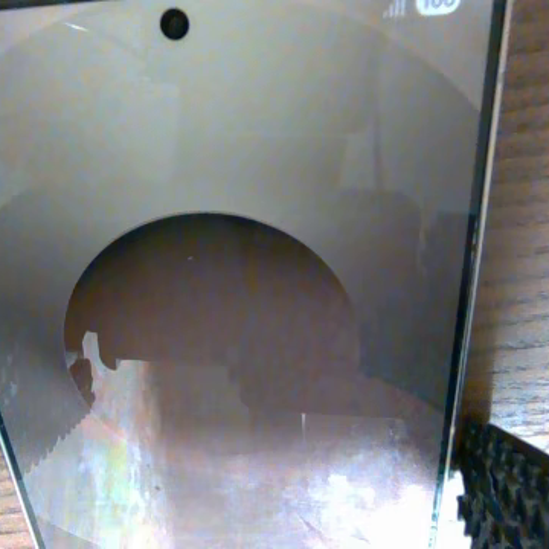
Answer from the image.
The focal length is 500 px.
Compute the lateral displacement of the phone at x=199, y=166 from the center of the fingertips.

left: 3 mm

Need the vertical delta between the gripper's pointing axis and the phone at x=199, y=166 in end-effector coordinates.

up: 56 mm

